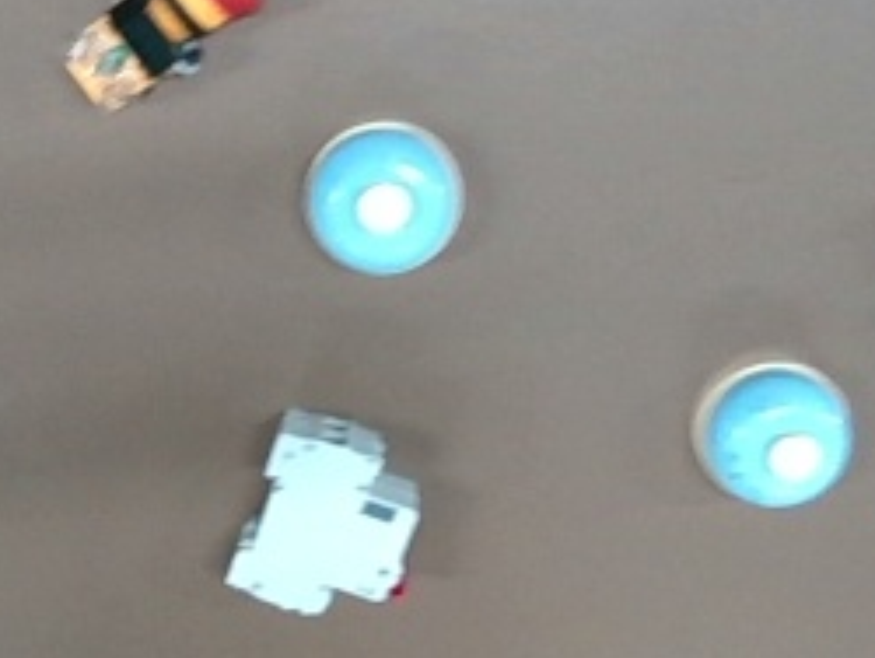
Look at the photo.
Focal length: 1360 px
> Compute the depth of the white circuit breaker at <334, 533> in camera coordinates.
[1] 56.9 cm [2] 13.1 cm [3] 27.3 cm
1
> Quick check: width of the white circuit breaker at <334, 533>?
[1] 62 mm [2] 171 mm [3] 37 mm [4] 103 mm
1
